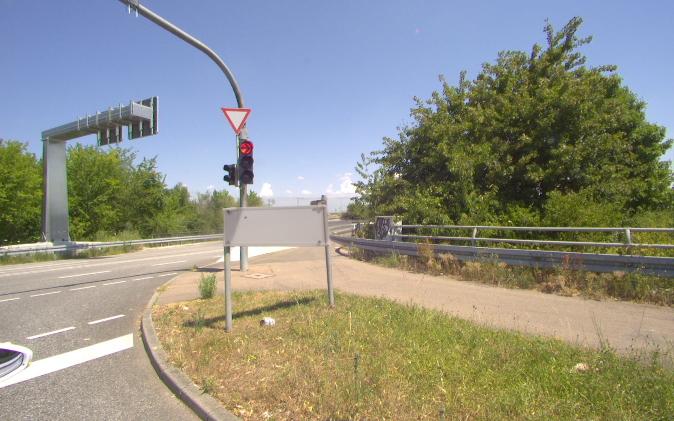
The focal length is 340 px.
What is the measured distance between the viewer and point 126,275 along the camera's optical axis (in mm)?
10045

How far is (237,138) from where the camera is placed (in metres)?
9.65

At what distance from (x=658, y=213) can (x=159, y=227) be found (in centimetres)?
3948

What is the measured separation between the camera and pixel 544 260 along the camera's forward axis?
6467 mm

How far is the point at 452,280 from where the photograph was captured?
7.21 metres

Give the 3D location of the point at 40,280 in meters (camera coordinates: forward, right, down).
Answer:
(9.77, -8.41, 1.74)

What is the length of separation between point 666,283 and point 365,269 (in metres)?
5.75

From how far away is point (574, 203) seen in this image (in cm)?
726

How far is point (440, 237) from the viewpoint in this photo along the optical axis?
9748 millimetres

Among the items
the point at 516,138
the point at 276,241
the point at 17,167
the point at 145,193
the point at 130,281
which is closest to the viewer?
the point at 276,241

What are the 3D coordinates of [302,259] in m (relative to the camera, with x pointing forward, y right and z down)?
(11.64, -1.17, 1.40)

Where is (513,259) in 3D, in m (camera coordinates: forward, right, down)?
(6.86, 3.51, 0.81)

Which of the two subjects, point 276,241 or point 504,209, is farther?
point 504,209

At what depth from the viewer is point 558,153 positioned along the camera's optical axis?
880cm

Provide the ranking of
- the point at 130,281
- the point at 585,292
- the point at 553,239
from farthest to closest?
the point at 130,281
the point at 553,239
the point at 585,292

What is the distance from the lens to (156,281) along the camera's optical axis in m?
8.67

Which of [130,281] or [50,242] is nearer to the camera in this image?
[130,281]

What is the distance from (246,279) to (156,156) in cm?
3027

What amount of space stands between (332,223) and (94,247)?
2430cm

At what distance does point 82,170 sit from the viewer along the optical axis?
27733mm

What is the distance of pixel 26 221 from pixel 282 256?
990 inches

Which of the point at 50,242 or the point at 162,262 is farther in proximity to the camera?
the point at 50,242

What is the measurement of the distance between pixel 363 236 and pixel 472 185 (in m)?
5.40
